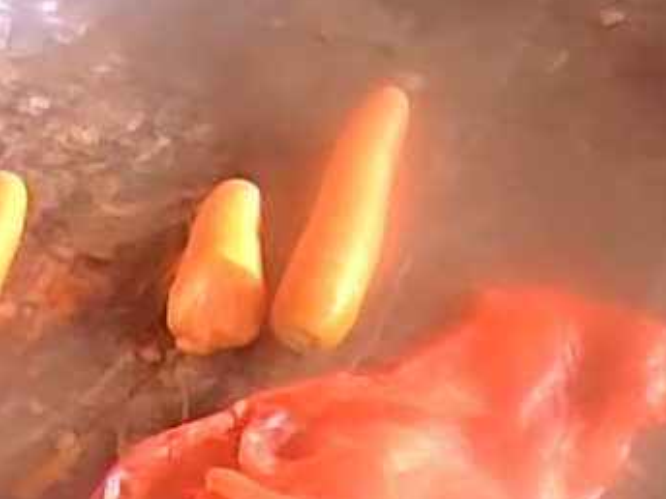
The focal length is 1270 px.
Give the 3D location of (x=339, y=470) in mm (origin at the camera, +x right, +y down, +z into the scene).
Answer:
(3, 94, 544)

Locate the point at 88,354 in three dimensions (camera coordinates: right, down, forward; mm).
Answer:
(-123, 53, 645)

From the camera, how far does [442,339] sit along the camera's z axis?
0.650 m

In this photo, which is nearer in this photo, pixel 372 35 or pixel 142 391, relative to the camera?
pixel 142 391

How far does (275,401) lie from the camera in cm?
60.8

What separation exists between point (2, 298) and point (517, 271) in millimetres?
273

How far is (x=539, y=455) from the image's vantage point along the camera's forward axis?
58.0cm

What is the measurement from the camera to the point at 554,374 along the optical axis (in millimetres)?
619

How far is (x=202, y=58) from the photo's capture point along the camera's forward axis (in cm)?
82.7

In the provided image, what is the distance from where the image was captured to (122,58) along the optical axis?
2.701 feet

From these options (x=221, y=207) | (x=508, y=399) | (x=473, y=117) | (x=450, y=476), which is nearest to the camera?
(x=450, y=476)

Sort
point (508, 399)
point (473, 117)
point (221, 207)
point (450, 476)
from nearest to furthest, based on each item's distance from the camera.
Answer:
point (450, 476), point (508, 399), point (221, 207), point (473, 117)

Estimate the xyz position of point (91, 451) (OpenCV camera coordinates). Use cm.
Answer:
(-11.5, 9.6, 61.0)

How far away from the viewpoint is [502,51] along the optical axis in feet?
2.714

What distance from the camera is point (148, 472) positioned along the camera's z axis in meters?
0.580

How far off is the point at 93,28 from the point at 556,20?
1.006 feet

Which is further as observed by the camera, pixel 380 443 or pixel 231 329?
pixel 231 329

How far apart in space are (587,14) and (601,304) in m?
0.266

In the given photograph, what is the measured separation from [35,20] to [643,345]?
0.446 m

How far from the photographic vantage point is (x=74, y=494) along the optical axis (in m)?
0.585

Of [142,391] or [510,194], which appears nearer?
[142,391]

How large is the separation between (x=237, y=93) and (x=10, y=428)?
28.2cm

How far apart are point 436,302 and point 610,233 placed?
0.345ft
